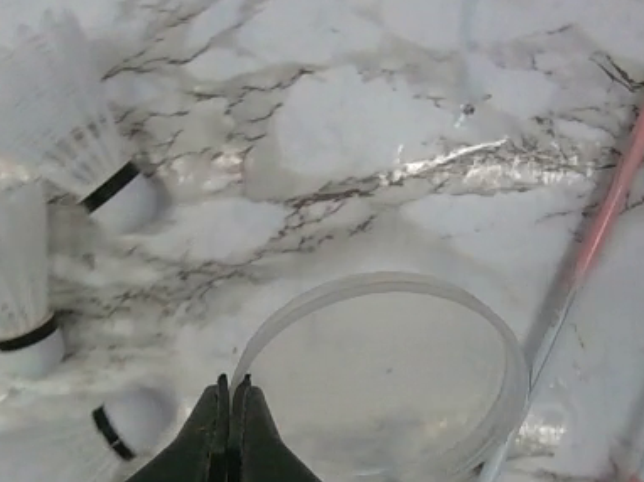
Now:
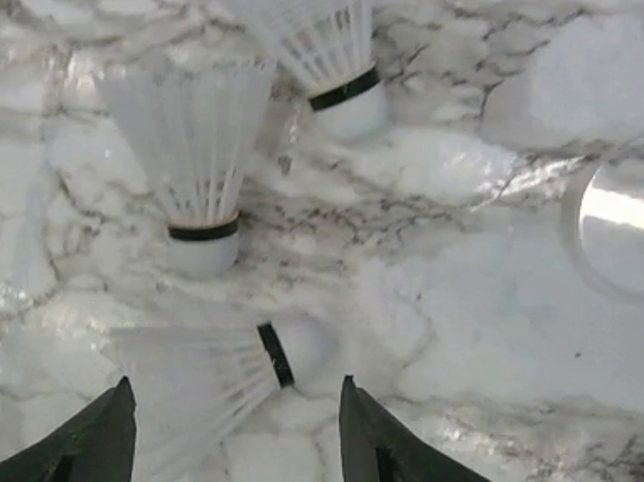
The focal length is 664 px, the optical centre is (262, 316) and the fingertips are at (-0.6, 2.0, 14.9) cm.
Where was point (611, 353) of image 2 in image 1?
[416, 362]
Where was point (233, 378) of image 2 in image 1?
[74, 464]
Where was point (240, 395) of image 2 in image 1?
[86, 476]
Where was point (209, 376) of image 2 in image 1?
[56, 466]
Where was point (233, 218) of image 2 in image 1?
[46, 320]
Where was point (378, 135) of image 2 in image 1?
[157, 217]
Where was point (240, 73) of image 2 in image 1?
[23, 193]
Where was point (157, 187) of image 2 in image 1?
out of view
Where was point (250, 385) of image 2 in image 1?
[93, 465]
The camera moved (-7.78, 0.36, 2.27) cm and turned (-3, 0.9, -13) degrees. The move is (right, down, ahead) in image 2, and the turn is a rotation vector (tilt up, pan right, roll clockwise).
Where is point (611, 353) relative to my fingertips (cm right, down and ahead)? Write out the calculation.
Match in image 1: (416, 362)
Lens distortion: small
Corrected for the turn = (416, 362) rotated by (3, -0.9, 13) degrees = (394, 359)
Disparity in x = 394 - 611 = -217 px
Pixels from centre = 394 - 262 = 132 px
Depth = (focal length * move right - pixels from centre * move ahead) / disparity = (664 * (-7.78) - 132 * 2.27) / (-217) = (-5165.92 - 299.64) / (-217) = -5465.56 / (-217) = 25.2 cm
Right of the camera ≈ 13.4 cm
Down from the camera ≈ 1.4 cm
From the fingertips = (right, down, depth) - fingertips = (13.4, 1.4, 25.2) - (-0.6, 2.0, 14.9) = (14.0, -0.6, 10.3) cm
Between the fingers? no
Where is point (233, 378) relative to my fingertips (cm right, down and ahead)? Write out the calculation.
Match in image 1: (74, 464)
Lens distortion: small
Corrected for the turn = (74, 464) rotated by (3, -0.9, 13) degrees = (40, 382)
Disparity in x = 40 - 233 = -193 px
Pixels from centre = 40 - 262 = -222 px
Depth = (focal length * move right - pixels from centre * move ahead) / disparity = (664 * (-7.78) - (-222) * 2.27) / (-193) = (-5165.92 - (-503.94)) / (-193) = -4661.98 / (-193) = 24.2 cm
Right of the camera = (x - centre x) * depth / focal length = (233 - 262) * 24.2 / 664 = -1.1 cm
Down from the camera = (y - centre y) * depth / focal length = (378 - 316) * 24.2 / 664 = 2.3 cm
From the fingertips = (right, down, depth) - fingertips = (-1.1, 2.3, 24.2) - (-0.6, 2.0, 14.9) = (-0.5, 0.3, 9.3) cm
Between the fingers? no
